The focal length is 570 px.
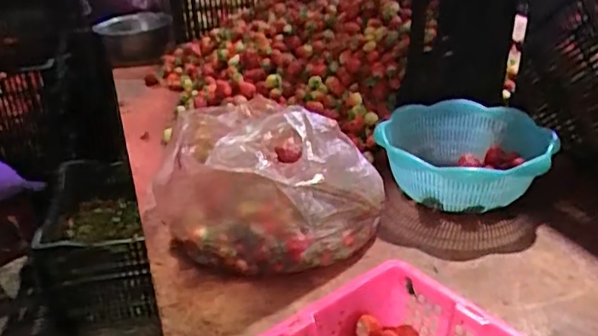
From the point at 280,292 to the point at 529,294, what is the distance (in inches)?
11.66

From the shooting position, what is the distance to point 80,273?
112.1cm

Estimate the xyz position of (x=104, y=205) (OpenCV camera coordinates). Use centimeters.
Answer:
(-46.9, 8.9, 135.7)

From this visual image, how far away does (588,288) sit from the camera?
2.327ft

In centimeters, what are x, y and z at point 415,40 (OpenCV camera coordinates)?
(22.4, -24.7, 113.8)

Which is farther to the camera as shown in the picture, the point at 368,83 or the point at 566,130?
the point at 368,83

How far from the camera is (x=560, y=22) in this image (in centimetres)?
104.2

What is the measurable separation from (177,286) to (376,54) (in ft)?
2.297

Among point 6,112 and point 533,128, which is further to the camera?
point 6,112

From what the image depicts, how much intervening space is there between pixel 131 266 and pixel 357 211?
1.861 feet

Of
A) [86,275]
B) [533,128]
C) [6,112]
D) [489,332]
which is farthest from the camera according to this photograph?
[6,112]

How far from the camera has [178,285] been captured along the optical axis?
0.701 m

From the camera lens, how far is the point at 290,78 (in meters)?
1.274

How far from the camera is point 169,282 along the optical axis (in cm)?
70.1

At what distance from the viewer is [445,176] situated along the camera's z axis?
0.819 meters

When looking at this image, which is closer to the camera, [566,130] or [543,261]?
[543,261]

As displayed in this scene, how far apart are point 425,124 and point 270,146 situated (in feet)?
0.914

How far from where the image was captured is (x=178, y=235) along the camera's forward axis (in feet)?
2.479

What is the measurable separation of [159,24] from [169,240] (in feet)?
3.252

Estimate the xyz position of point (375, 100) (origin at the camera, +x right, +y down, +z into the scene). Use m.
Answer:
(0.152, -0.135, 1.161)

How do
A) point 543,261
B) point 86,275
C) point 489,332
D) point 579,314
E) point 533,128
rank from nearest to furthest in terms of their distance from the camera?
point 489,332, point 579,314, point 543,261, point 533,128, point 86,275

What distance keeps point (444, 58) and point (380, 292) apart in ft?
2.286

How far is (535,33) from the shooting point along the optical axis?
1.090 m
